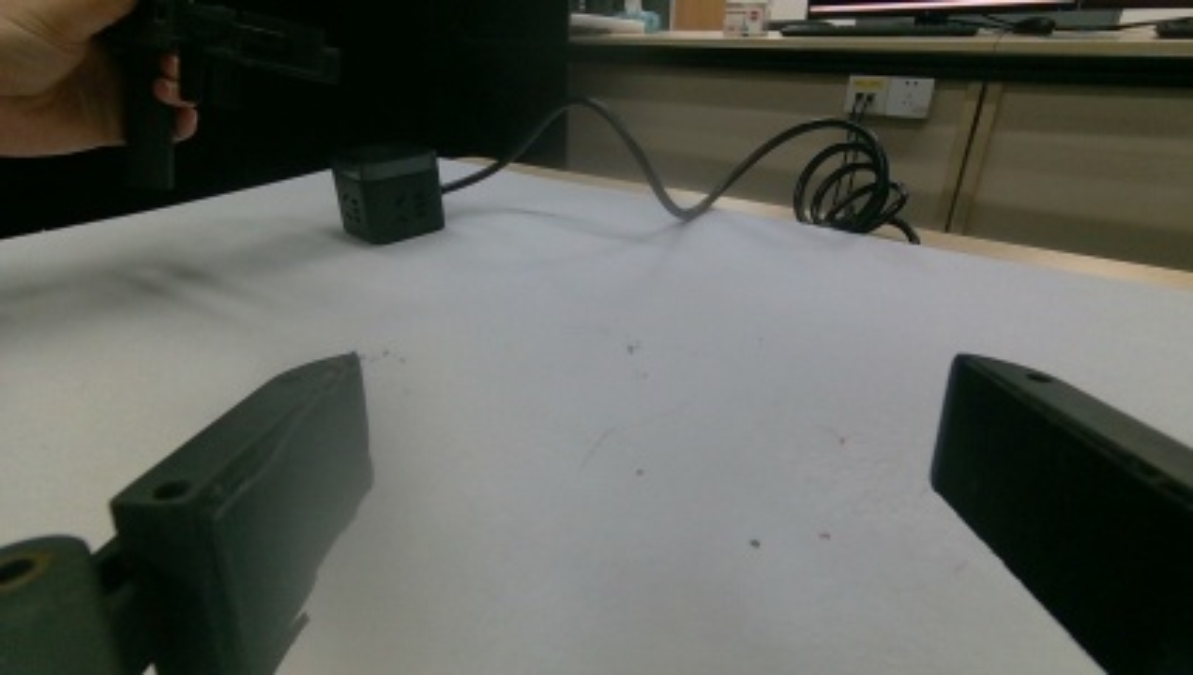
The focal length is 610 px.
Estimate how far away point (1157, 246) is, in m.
1.173
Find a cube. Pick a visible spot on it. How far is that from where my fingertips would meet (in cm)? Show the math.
Where the fingertips would meet: pixel (644, 372), depth ≈ 11.2 cm
Cube: pixel (386, 195), depth ≈ 41.3 cm
Forward = object depth - fingertip depth = 41.3 - 11.2 = 30.1 cm
Right of the fingertips ≈ -15.0 cm
Down from the fingertips ≈ -10.2 cm
Straight-line distance = sqrt(forward^2 + right^2 + down^2) = sqrt(30.1^2 + (-15.0)^2 + (-10.2)^2) = 35.1 cm
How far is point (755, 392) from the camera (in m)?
0.255
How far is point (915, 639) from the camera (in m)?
0.155
